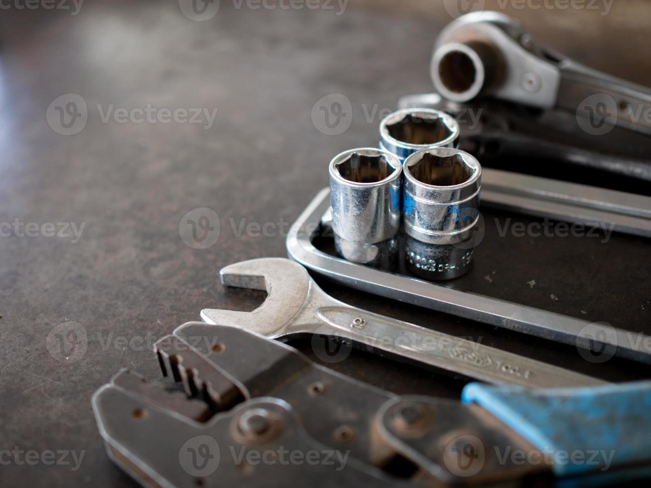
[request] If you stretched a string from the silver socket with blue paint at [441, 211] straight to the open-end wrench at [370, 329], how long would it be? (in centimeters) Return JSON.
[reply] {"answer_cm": 4.0}
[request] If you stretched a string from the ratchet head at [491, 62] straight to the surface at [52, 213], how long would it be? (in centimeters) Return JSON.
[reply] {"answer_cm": 17.1}
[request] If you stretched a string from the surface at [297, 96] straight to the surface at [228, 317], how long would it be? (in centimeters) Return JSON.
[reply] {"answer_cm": 15.5}
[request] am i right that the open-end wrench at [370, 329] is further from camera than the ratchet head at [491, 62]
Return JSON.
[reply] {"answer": false}
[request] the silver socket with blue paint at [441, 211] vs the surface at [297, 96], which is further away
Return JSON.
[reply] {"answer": "surface at [297, 96]"}
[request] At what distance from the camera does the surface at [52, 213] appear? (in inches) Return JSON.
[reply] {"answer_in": 13.4}
